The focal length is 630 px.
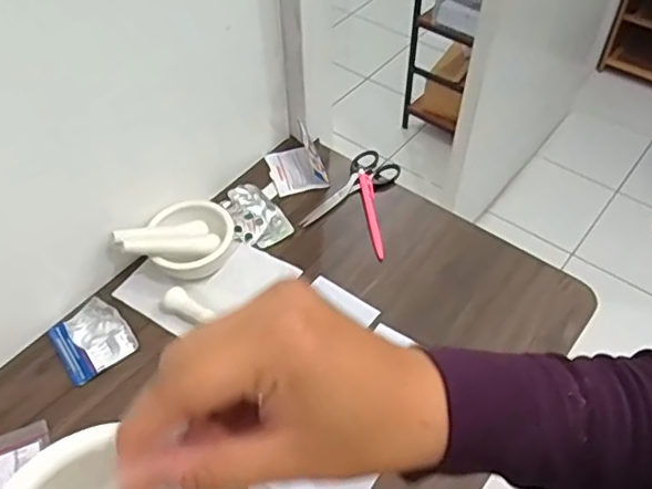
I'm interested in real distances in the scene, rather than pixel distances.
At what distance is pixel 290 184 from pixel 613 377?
57.7 cm

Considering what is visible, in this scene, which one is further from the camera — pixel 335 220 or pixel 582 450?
pixel 335 220

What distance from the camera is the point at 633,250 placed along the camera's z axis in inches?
66.72

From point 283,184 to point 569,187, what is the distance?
4.146 ft

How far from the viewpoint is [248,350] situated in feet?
0.654

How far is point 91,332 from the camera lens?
67.2cm

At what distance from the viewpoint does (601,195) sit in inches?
69.75

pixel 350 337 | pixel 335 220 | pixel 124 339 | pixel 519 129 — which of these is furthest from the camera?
pixel 519 129

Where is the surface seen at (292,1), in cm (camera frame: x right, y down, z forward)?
(-3.8, -27.5, 70.9)

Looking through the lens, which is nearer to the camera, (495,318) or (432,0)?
(495,318)

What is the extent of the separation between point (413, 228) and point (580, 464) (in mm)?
511

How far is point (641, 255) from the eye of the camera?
1.692m

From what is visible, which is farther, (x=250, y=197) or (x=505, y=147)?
(x=505, y=147)

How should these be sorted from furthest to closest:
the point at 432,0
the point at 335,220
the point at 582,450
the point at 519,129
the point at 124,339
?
the point at 519,129
the point at 432,0
the point at 335,220
the point at 124,339
the point at 582,450

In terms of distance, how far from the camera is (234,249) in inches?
28.95

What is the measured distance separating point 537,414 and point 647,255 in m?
1.653

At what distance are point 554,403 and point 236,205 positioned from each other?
0.574 meters

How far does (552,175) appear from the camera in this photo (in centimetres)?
185.1

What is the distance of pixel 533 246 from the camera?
5.679 ft

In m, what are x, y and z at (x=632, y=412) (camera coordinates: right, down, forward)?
(0.129, 0.071, 0.261)

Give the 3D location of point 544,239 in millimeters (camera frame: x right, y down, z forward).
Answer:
(607, -14, 1729)

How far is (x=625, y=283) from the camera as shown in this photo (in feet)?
5.336

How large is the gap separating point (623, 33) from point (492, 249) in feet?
5.827
